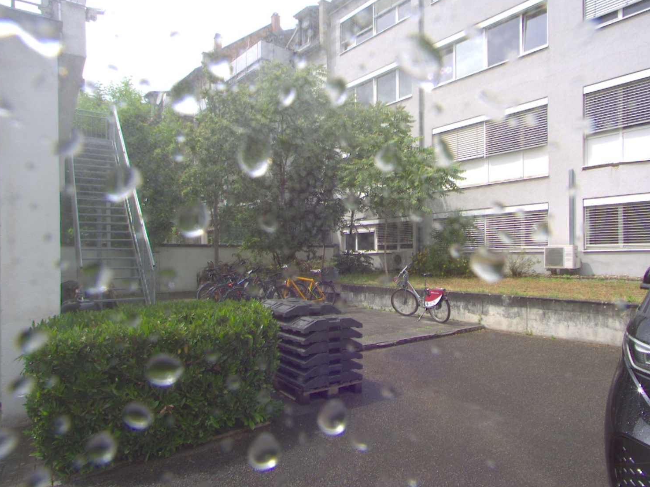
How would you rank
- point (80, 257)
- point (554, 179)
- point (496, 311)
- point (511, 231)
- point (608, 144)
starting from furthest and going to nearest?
point (511, 231)
point (554, 179)
point (608, 144)
point (496, 311)
point (80, 257)

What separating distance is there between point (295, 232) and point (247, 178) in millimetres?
2355

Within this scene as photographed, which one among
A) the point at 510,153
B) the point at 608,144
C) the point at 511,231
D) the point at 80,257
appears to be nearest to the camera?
the point at 80,257

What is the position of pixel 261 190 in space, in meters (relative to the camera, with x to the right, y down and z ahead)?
(-1.78, -1.44, 12.30)

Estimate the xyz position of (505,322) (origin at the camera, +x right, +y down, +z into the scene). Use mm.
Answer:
(3467, 1454, 8175)

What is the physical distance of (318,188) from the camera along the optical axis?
1342cm

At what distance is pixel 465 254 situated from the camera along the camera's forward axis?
49.4ft

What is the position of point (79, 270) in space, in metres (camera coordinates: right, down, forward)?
(-4.56, 0.49, 8.11)

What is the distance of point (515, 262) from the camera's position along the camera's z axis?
12514mm

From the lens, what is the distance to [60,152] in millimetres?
4675

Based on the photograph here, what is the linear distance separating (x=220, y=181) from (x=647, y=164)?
37.9 feet

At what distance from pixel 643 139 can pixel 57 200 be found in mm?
13148

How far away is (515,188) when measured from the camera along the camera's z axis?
44.9ft

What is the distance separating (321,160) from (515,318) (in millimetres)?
7480

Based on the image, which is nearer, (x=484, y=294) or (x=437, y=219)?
(x=484, y=294)

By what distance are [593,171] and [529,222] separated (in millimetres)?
2242

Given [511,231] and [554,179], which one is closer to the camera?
[554,179]

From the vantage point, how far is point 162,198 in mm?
15979

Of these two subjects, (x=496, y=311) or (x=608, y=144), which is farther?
(x=608, y=144)

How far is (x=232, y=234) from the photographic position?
710 inches

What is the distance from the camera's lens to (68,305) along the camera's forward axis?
5.35 metres

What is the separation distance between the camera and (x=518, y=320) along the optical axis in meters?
7.97

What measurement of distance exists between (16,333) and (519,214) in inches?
526
